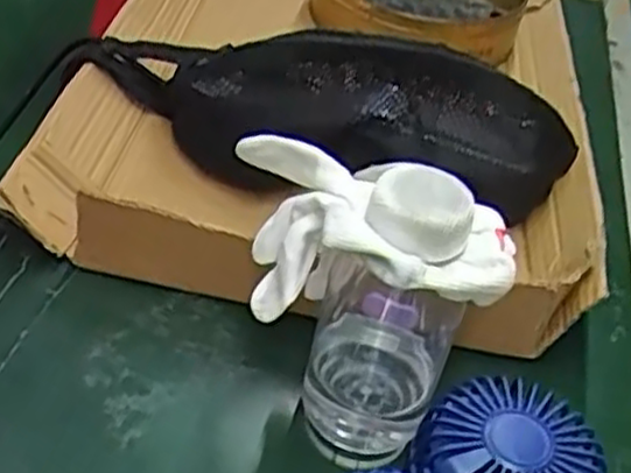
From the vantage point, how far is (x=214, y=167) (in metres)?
0.578

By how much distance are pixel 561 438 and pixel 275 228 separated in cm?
16.5

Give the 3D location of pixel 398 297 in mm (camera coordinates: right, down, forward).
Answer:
(41, 31, 431)

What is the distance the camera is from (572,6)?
0.863m

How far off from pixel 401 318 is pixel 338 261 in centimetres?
5.6

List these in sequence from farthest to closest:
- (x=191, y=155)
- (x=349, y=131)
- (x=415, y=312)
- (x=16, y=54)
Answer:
1. (x=16, y=54)
2. (x=191, y=155)
3. (x=349, y=131)
4. (x=415, y=312)

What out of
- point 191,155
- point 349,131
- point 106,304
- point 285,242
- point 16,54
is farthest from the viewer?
point 16,54

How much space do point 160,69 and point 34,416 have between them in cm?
29.8

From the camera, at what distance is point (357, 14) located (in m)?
0.692

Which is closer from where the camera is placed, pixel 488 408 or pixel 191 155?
pixel 488 408

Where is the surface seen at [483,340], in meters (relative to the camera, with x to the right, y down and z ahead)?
(0.095, 0.059, 0.487)

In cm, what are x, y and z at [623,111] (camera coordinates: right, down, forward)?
(23.6, -9.6, 66.8)

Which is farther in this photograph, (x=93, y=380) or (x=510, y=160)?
(x=510, y=160)

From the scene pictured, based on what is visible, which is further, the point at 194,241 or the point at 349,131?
the point at 349,131

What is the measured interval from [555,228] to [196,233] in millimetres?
237

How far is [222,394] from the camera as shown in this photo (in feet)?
1.467

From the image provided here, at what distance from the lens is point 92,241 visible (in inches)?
18.83

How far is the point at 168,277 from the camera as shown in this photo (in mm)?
478

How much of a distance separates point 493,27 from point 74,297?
39.3 centimetres

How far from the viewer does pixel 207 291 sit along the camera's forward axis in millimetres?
477

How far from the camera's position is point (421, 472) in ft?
1.295

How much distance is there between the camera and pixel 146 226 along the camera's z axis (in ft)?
1.516

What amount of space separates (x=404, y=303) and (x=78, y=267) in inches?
7.55
